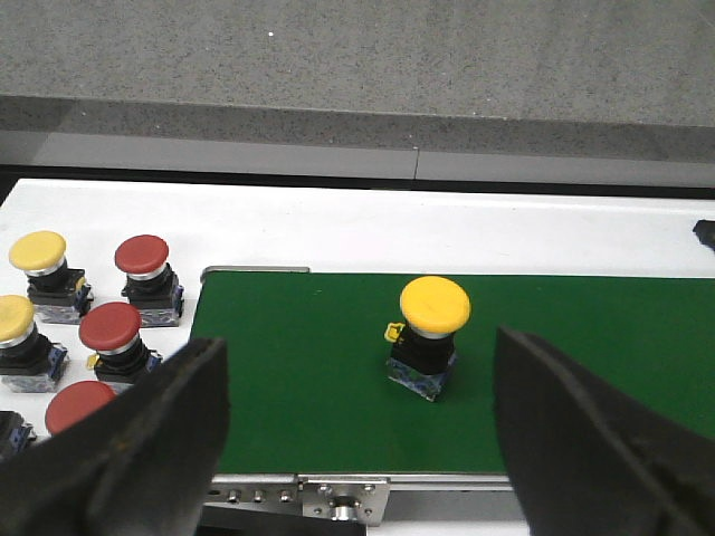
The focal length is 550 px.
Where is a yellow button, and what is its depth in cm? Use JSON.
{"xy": [436, 306], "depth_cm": 30.1}
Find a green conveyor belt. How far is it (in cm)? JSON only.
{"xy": [316, 407], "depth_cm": 33.4}
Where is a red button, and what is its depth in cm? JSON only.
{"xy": [80, 399], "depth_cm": 32.6}
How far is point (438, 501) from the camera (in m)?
0.360
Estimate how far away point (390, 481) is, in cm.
30.8
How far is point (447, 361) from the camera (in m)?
0.329
